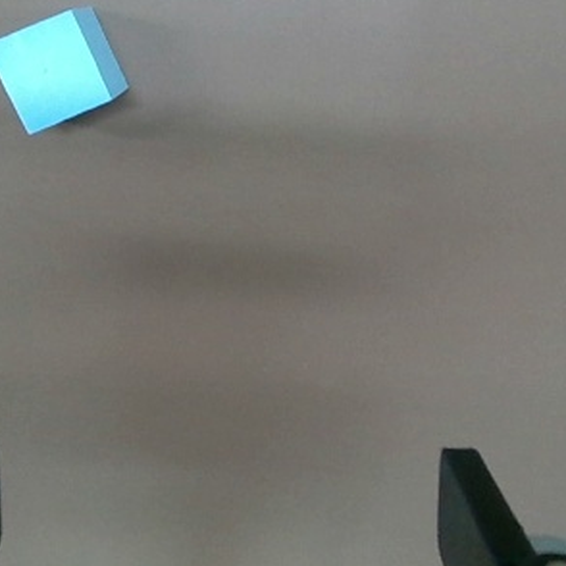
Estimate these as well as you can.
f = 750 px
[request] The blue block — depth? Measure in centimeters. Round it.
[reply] 47 cm.
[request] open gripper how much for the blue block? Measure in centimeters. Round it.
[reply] 7 cm.
